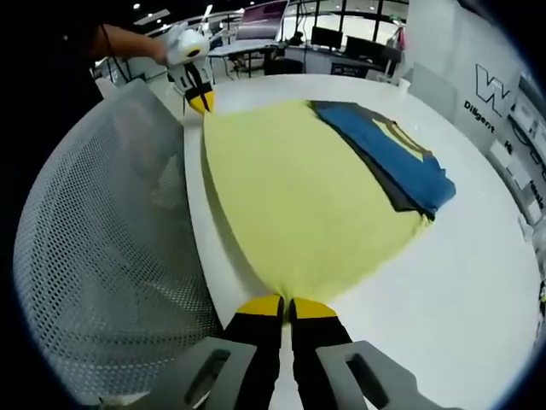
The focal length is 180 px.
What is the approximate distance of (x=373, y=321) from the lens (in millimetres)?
134

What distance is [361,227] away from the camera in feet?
0.626

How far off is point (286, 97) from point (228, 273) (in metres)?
0.424

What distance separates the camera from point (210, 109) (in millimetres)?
289

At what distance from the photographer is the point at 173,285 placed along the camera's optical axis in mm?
134

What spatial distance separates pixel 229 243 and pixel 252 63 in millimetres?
4683

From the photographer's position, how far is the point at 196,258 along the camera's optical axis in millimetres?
174

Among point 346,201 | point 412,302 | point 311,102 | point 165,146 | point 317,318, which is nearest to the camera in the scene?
point 317,318

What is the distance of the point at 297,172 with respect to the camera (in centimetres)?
23.3

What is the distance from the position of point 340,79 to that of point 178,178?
2.449 feet

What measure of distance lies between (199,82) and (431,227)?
0.466 meters

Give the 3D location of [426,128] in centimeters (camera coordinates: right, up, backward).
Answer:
(46.3, 27.6, -39.9)

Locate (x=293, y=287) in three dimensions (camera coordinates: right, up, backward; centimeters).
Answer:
(0.9, -6.4, -14.8)

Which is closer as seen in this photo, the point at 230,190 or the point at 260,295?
the point at 260,295

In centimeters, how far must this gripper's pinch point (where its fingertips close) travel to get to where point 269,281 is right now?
3.5

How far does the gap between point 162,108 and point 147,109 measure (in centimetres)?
5.7

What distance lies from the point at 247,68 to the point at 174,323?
14.711 feet

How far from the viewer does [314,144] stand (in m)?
0.272

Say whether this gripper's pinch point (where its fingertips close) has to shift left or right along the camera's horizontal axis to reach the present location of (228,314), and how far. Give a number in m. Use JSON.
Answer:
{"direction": "left", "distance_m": 0.060}

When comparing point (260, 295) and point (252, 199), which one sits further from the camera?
point (252, 199)

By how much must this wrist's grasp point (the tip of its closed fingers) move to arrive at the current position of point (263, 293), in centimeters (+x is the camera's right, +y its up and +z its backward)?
(-2.9, -1.6, -2.3)

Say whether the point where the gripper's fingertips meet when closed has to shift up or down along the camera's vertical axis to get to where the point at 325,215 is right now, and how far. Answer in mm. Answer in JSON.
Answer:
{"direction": "up", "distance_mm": 53}

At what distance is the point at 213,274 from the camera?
0.518ft

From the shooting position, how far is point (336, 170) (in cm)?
24.1

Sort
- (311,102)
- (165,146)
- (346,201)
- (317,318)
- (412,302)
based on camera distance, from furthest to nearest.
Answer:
(311,102) → (165,146) → (346,201) → (412,302) → (317,318)

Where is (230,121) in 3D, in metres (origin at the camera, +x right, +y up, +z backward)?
(-0.102, 0.178, -0.309)

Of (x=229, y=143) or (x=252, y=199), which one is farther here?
(x=229, y=143)
